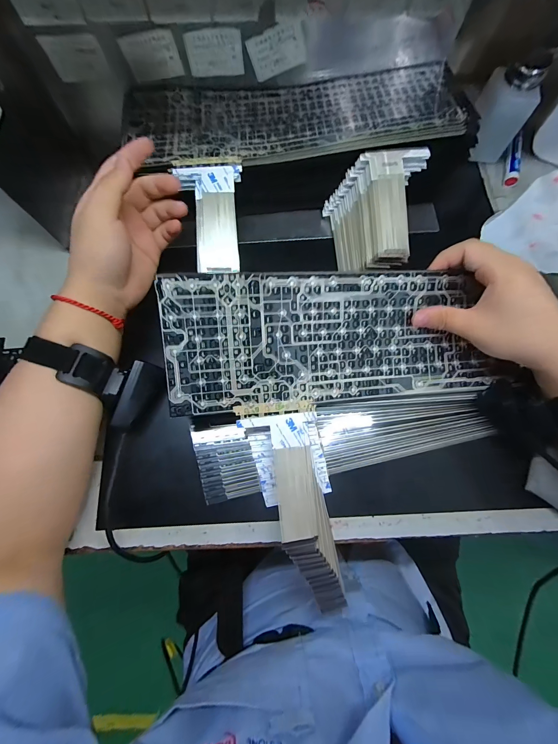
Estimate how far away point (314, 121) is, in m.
0.309
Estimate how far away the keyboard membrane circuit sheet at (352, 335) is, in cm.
27.4
